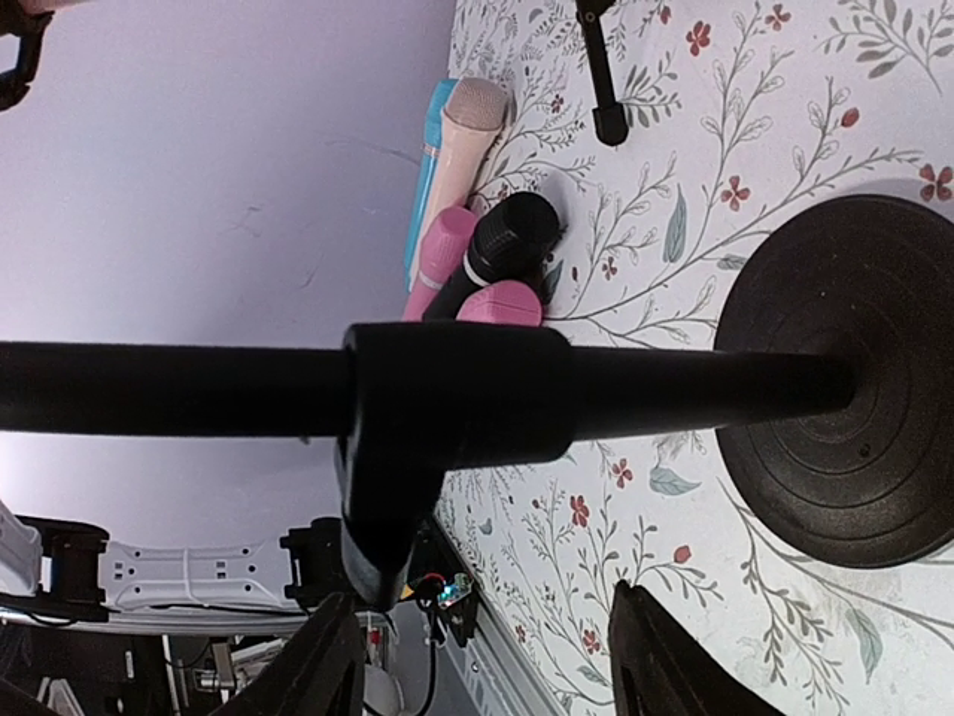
If every pixel's y were replaced by height minus y, which side would the round-foot stand near <850, 282> land on, right or left? Right
For the round-foot stand near <850, 282> to come late in a sideways sweep across the picture, which side should the sweep start on, left or right? Left
